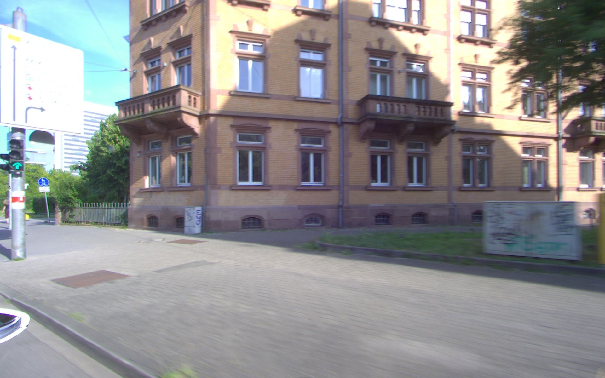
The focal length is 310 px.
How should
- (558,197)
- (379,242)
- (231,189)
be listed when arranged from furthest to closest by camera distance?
(558,197)
(231,189)
(379,242)

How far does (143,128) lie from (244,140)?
467cm

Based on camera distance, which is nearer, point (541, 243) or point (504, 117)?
point (541, 243)

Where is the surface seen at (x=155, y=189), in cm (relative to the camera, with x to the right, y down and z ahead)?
(-668, -25, 1399)

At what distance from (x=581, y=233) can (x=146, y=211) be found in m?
15.1

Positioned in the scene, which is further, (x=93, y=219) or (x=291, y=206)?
(x=93, y=219)

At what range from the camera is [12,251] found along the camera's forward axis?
361 inches

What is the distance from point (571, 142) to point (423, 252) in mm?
17203

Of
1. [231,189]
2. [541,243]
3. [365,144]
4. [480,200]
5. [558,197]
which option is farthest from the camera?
[558,197]

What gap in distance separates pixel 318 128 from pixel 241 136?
3342mm

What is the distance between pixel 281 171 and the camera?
13183 mm

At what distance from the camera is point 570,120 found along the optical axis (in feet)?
57.6

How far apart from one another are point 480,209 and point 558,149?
20.8 ft

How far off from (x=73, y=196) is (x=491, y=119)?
76.0 feet

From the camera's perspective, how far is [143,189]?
14.4 metres

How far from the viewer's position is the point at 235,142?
12.6m

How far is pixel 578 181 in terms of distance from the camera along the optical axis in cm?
1765

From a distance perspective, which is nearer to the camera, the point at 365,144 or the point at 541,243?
the point at 541,243

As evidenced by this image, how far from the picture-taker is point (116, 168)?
3624cm

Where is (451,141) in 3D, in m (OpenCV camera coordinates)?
(7.35, -2.53, 15.34)

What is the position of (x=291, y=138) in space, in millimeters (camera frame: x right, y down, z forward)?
(-477, -2311, 13269)

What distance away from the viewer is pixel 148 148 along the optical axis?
14603mm

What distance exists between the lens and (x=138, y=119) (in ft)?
43.3
